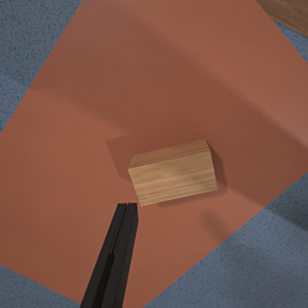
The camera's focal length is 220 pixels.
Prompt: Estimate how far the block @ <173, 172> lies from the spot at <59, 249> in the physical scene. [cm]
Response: 19.0

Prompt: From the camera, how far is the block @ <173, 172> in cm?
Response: 20.0

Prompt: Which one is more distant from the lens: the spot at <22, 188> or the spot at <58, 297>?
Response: spot at <58, 297>

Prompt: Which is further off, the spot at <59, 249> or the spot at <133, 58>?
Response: spot at <59, 249>

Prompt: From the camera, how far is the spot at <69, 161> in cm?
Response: 24.0

